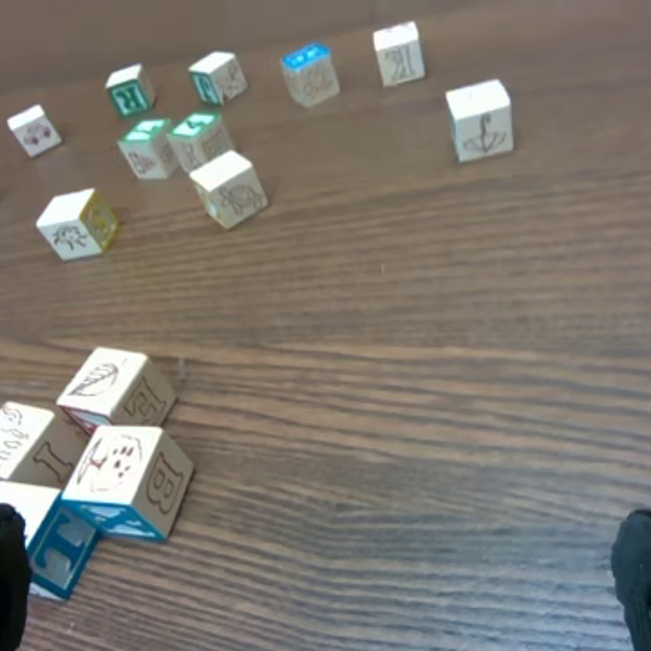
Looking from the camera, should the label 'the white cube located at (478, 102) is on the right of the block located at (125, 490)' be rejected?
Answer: No.
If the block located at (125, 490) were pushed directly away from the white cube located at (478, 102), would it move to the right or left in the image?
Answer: Left.
